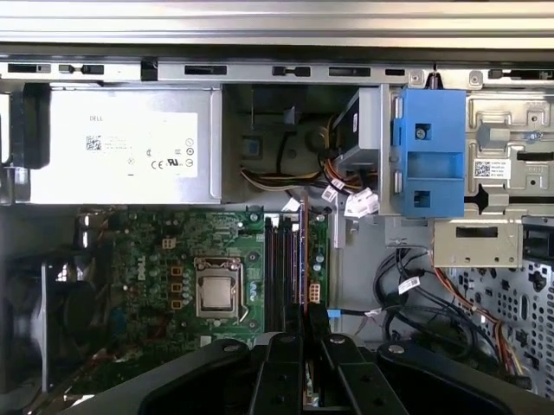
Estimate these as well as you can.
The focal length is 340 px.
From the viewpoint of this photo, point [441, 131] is 0.22 meters away.
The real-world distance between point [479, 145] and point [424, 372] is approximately 0.19 meters.
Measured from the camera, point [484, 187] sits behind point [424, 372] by 0.13 meters.
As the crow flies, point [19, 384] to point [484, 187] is 0.35 meters.
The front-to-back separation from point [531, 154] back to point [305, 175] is 0.15 meters.
